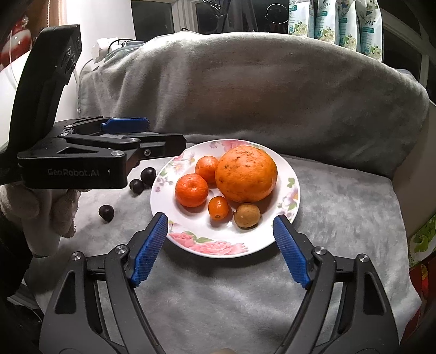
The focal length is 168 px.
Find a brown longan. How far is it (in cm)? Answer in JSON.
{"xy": [247, 214], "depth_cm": 16.4}
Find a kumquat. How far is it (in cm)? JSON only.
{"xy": [218, 208], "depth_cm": 18.0}
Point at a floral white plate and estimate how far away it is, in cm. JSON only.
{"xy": [286, 169], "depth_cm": 20.5}
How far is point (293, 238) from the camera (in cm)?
8.1
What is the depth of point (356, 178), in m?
0.209
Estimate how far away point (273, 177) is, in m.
0.175
